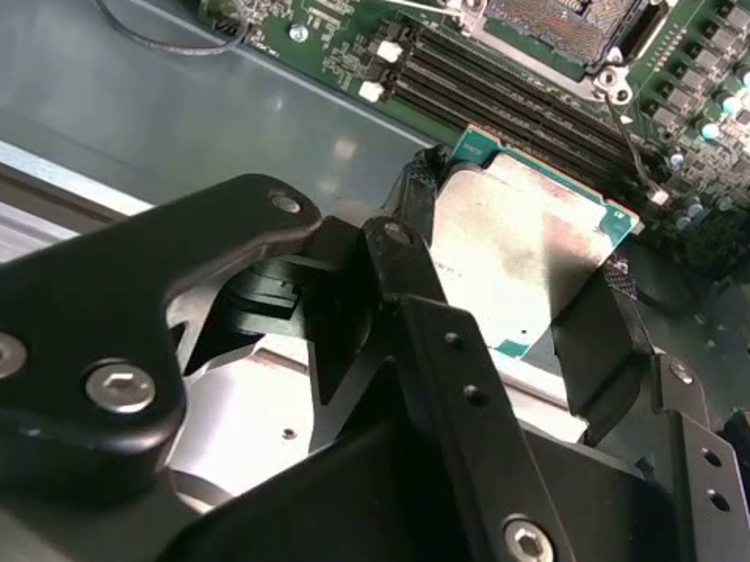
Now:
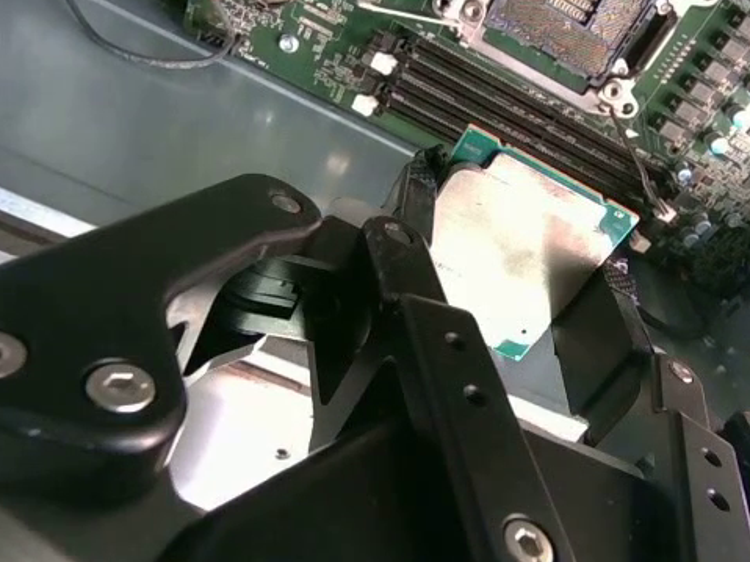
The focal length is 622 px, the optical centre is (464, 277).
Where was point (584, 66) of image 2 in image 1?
[581, 54]
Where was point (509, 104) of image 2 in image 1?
[509, 90]
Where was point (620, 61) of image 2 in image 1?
[615, 50]
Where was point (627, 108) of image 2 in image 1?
[621, 95]
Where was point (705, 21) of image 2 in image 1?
[695, 11]
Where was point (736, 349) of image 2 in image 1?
[726, 326]
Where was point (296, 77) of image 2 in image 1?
[305, 65]
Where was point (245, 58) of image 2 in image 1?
[256, 47]
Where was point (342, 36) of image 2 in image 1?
[349, 26]
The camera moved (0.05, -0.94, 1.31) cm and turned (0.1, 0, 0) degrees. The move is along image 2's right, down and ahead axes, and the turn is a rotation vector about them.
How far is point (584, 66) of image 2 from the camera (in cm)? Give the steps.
Match in image 1: (581, 54)
Lens distortion: small
Corrected for the turn = (581, 54) rotated by (-0.1, 0, 0) degrees = (581, 55)
Parallax in y = 55 - 66 = -11 px
Pixels from centre = 55 - 277 = -222 px
Depth = (focal length · move down - pixels from centre · move ahead) / parallax = (622 · (-0.94) - (-222) · 1.31) / (-11) = (-584.68 - (-290.82)) / (-11) = -293.86 / (-11) = 26.7 cm
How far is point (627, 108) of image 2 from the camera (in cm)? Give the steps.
Match in image 1: (621, 95)
Lens distortion: small
Corrected for the turn = (621, 95) rotated by (-0.1, 0, 0) degrees = (621, 96)
Parallax in y = 96 - 108 = -12 px
Pixels from centre = 96 - 277 = -181 px
Depth = (focal length · move down - pixels from centre · move ahead) / parallax = (622 · (-0.94) - (-181) · 1.31) / (-12) = (-584.68 - (-237.11)) / (-12) = -347.57 / (-12) = 29.0 cm
